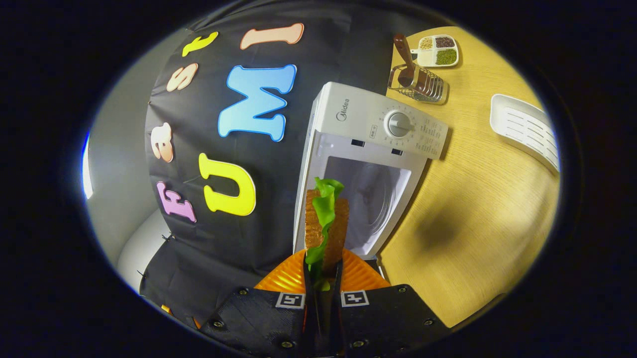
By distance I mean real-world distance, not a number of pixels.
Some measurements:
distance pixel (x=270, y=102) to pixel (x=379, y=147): 461 mm
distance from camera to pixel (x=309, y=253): 106 mm
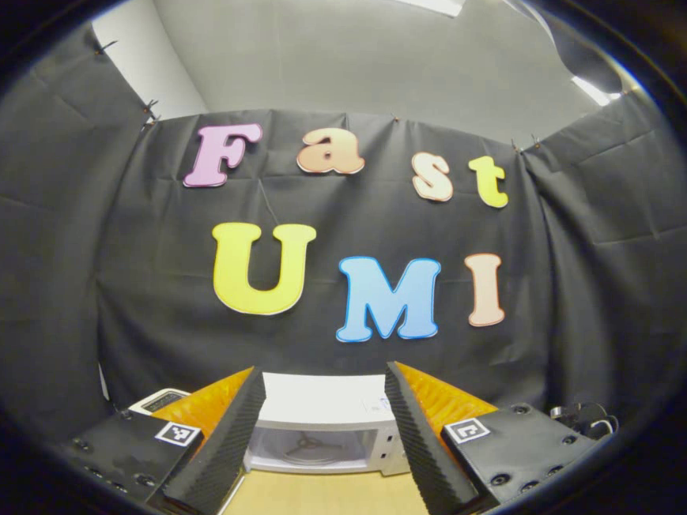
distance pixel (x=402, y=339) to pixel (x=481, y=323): 330 mm
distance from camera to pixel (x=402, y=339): 800 mm
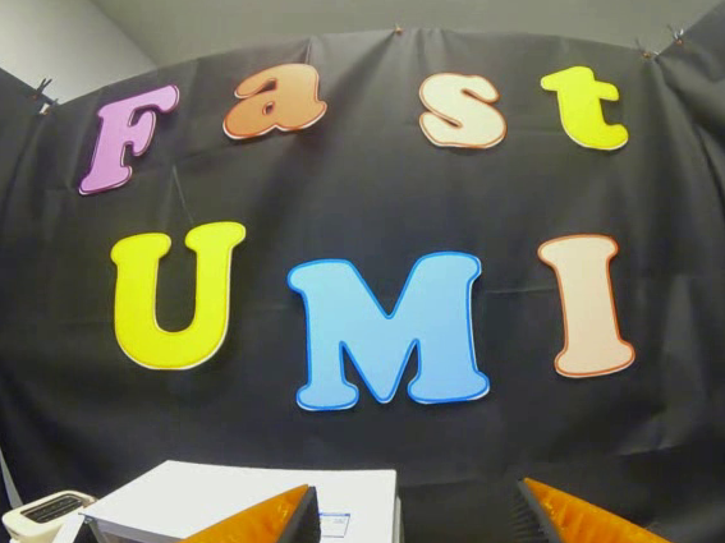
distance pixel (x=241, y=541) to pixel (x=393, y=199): 712 mm
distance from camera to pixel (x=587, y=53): 801 mm
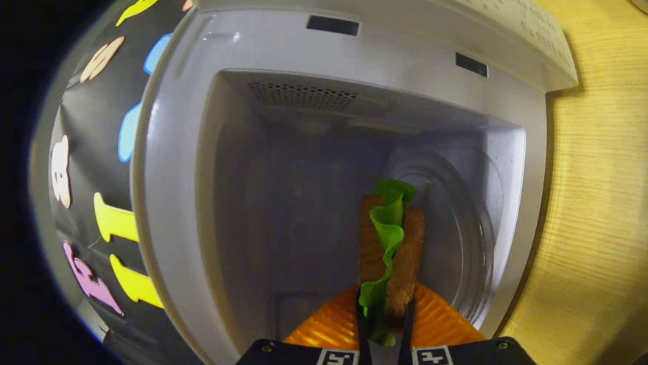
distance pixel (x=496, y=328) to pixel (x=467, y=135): 193 mm
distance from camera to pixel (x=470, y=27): 69 mm
